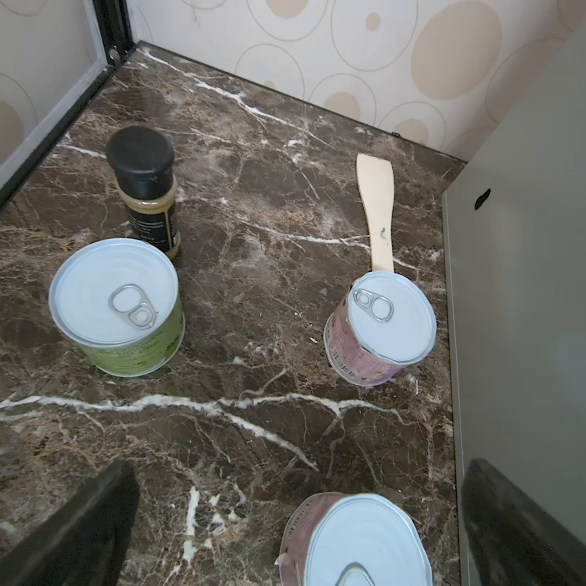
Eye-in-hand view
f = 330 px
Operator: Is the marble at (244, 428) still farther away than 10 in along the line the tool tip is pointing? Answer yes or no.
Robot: No
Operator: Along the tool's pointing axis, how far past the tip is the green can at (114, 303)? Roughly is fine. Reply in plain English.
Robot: Only counting the approach direction, the green can at (114, 303) is forward of the fingertip plane by 5 in.
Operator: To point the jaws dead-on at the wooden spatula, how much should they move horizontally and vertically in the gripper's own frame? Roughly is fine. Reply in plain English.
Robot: The gripper is lined up with the wooden spatula once it moves 4 in to the right and 1 in up.
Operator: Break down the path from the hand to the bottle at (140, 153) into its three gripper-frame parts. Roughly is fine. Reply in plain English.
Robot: From the current fingertip position, the bottle is reached by moving 4 in to the left, 3 in up and 7 in forward.
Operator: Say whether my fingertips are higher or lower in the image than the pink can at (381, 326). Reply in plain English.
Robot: The fingertips are lower in the image.
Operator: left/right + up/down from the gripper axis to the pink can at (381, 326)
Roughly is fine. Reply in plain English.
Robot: The alignment correction needed for the pink can at (381, 326) in the gripper frame is 3 in to the right and 2 in down.
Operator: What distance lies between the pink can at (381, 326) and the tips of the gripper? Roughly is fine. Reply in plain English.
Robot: Measured at the fingertips, my distance to the pink can at (381, 326) is 7 in.
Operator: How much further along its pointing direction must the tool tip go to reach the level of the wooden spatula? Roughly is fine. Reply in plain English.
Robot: Only counting the approach direction, the wooden spatula is forward of the fingertip plane by 15 in.
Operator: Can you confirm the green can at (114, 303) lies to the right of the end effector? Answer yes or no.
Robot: No
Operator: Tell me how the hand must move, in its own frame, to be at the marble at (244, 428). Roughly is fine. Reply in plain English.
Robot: Using the gripper's own axes, the move from the fingertips to the marble at (244, 428) is 1 in to the left, 4 in down and 5 in forward.
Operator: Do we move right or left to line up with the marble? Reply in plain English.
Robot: Relative to the gripper, the marble is on the left.
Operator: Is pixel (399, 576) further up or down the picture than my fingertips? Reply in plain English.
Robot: Pixel (399, 576) is further down in the picture.
